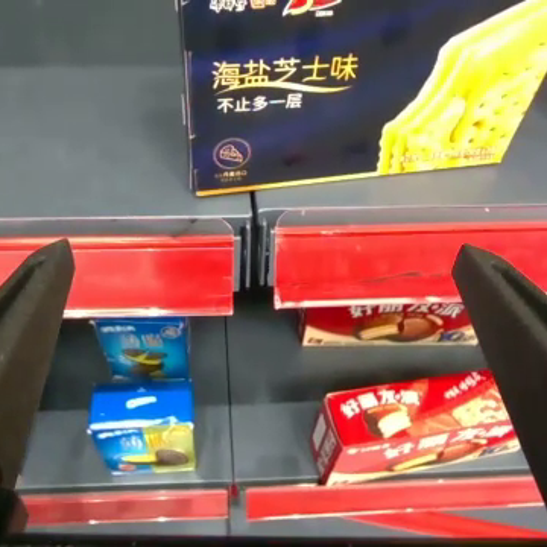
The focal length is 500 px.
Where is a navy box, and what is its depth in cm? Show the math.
Position in the image: (140, 412)
Edges: (88, 429), (193, 425)
Size in the image = √((193 − 88)² + (429 − 425)²) = 105 px
Actual size ≈ 9.5 cm
Depth = focal length × actual size / size in the image = 500 × 9.5 / 105 = 45.2 cm
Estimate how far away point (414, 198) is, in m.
0.238
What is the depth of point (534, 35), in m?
0.193
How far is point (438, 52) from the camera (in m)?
0.193
